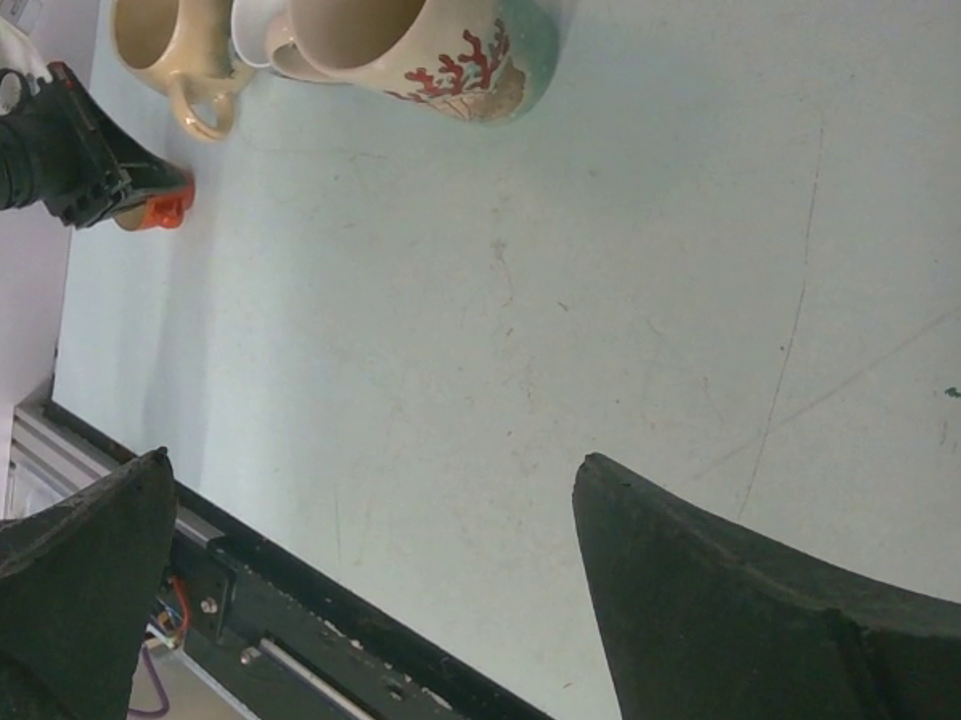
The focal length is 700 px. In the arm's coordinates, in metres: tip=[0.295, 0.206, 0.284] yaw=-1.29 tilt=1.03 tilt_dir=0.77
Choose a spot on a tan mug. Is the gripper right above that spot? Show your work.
Tan mug: pixel (457, 57)
Spot straight below the gripper: (696, 405)
Error right in the image ~ -0.085 m
Error up in the image ~ 0.168 m
Image right, in the arm's axes = (cos(yaw), sin(yaw)) = (cos(-1.29), sin(-1.29)) = (0.277, -0.961)
Image up, in the arm's axes = (-sin(yaw), cos(yaw)) = (0.961, 0.277)
Move = error right * image right + error up * image up = -0.085 * (0.277, -0.961) + 0.168 * (0.961, 0.277) = (0.138, 0.128) m
New position = tip + move = (0.295, 0.206) + (0.138, 0.128) = (0.433, 0.334) m
Length of the move = sqrt(0.138**2 + 0.128**2) = 0.188 m
Lined up (within 0.02 m)? 0.188 >= 0.02, so no
